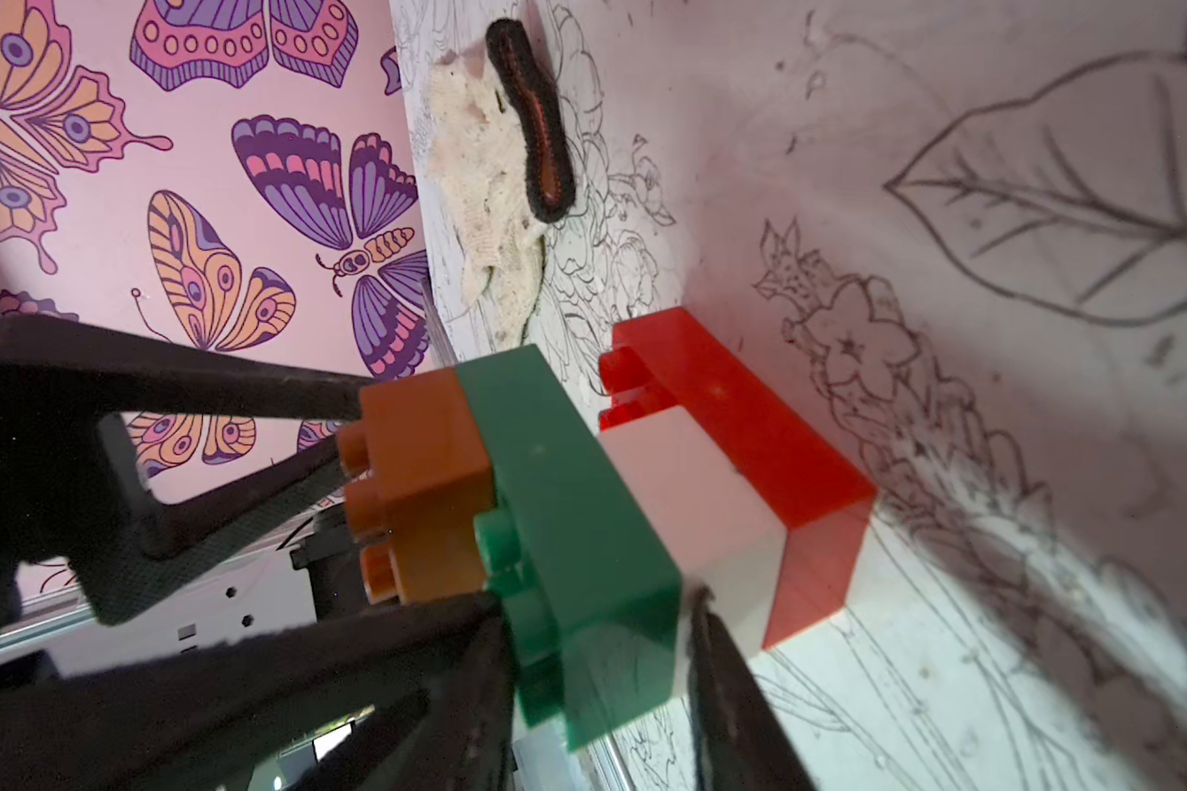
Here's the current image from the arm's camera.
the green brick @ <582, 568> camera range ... 8.8 centimeters
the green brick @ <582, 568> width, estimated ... 2.6 centimeters
